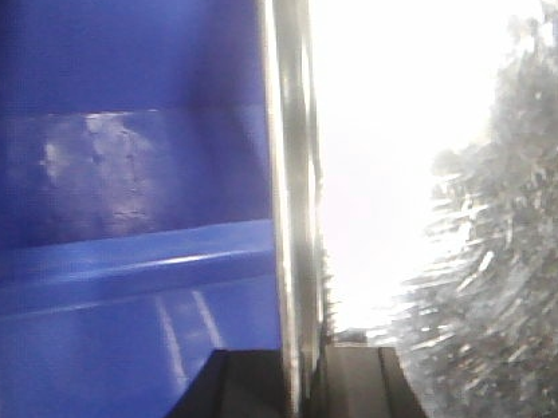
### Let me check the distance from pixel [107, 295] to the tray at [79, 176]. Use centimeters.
24

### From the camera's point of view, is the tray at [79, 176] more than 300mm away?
Yes

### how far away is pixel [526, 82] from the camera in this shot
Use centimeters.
17

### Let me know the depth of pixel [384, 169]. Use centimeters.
15

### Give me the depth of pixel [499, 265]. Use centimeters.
17

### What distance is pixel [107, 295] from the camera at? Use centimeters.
25

